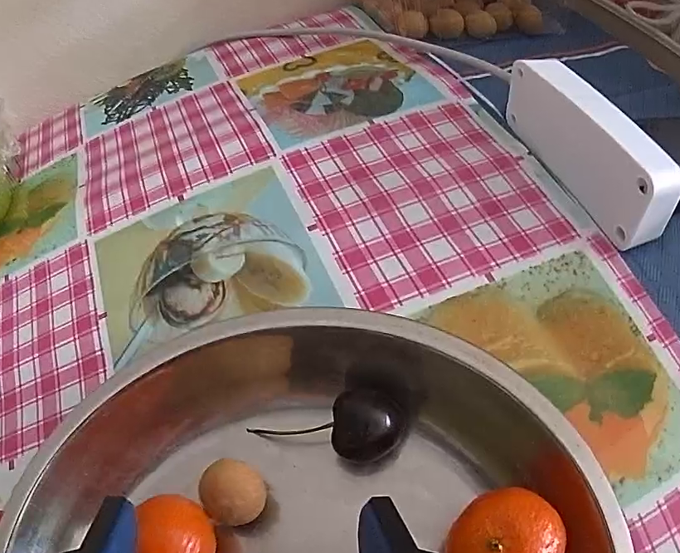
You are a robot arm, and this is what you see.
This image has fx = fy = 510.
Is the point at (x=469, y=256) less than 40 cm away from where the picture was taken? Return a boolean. true
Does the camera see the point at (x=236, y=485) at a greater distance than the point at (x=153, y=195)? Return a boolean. false
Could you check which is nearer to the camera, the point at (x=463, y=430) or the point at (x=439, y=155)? point at (x=463, y=430)
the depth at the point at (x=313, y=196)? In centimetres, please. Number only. 27.6
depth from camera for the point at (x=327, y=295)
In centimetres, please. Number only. 23.7
